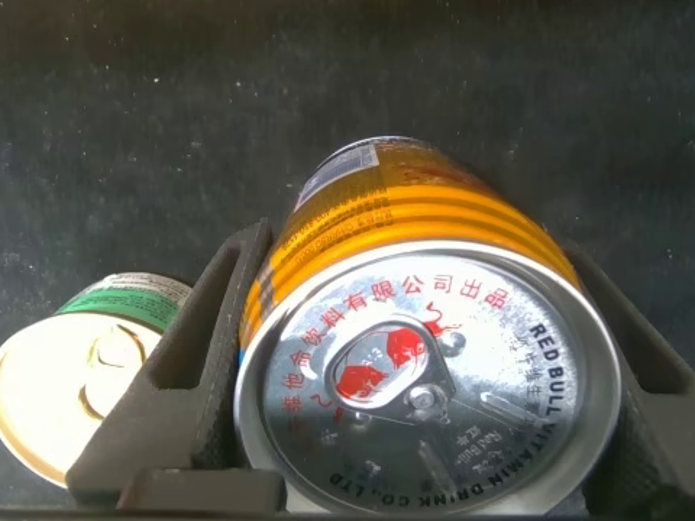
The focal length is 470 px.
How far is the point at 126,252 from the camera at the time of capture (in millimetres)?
150

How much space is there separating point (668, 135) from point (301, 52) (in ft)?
0.350

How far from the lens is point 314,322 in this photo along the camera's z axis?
0.080 meters

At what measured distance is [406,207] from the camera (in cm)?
8.6

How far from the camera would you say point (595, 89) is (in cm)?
12.8

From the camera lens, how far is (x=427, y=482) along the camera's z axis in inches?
3.49

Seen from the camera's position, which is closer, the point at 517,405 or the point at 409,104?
the point at 517,405

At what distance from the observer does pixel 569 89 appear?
0.128m

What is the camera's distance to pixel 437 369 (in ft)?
0.272

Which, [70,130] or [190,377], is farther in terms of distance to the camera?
[70,130]

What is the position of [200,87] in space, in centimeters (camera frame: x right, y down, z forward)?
(-4.0, -4.7, 13.1)

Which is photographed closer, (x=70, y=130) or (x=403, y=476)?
(x=403, y=476)

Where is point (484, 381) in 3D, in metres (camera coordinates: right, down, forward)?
(0.025, 0.022, 0.083)

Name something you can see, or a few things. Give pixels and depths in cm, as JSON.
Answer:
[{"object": "yellow drink can", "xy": [427, 333], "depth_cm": 8.1}]

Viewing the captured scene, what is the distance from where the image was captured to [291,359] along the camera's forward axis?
0.083 m

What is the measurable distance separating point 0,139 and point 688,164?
200 mm

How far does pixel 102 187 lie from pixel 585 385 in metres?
0.137
